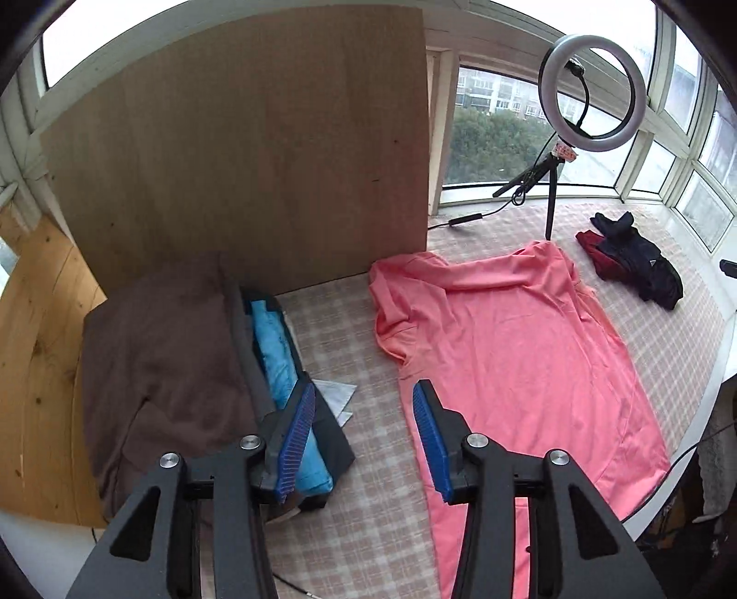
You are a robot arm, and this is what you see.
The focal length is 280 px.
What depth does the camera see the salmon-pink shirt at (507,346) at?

Roughly 37.5 centimeters from the viewpoint.

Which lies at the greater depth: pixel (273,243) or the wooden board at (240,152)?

Pixel (273,243), it's more distant.

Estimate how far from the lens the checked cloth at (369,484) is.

Estimated at 28.2 centimeters.

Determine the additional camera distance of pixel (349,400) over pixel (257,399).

Pixel (349,400) is 12.4 centimeters farther back.

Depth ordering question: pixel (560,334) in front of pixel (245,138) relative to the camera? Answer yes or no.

no

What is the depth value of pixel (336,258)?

40.0 centimeters from the camera.

